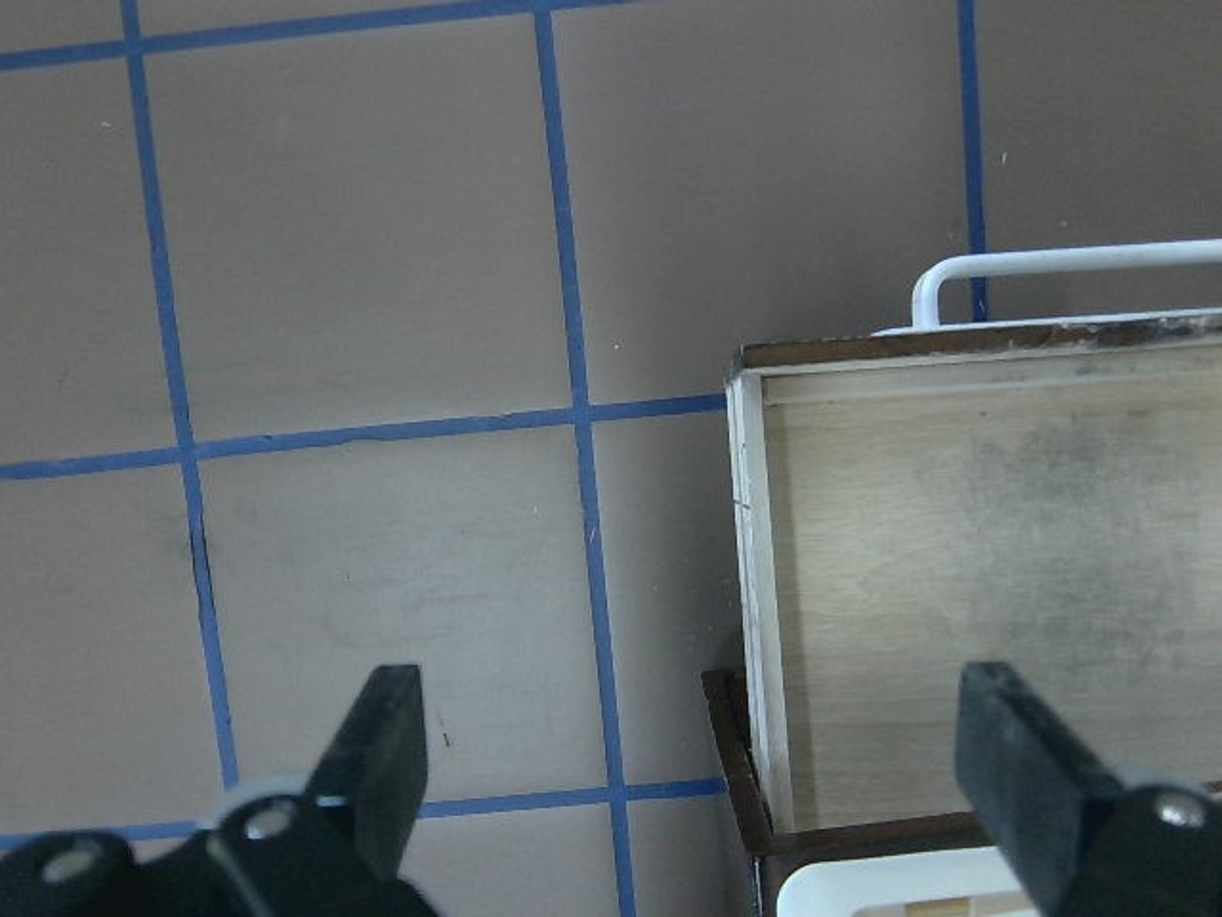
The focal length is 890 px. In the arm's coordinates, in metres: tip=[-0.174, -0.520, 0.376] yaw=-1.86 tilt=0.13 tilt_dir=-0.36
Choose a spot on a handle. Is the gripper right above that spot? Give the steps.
Handle: at (1152, 253)
Spot straight below the gripper: (655, 471)
Gap right in the image ≈ 0.209 m
Gap up in the image ≈ 0.104 m
Image right, in the arm's axes = (cos(yaw), sin(yaw)) = (cos(-1.86), sin(-1.86)) = (-0.285, -0.958)
Image up, in the arm's axes = (-sin(yaw), cos(yaw)) = (0.958, -0.285)
Move = gap right * image right + gap up * image up = 0.209 * (-0.285, -0.958) + 0.104 * (0.958, -0.285) = (0.040, -0.230) m
New position = tip + move = (-0.174, -0.520) + (0.040, -0.230) = (-0.134, -0.750) m
Distance to move = sqrt(0.040^2 + (-0.230)^2) = 0.233 m
Lined up (within 0.02 m)? 0.233 >= 0.02, so no
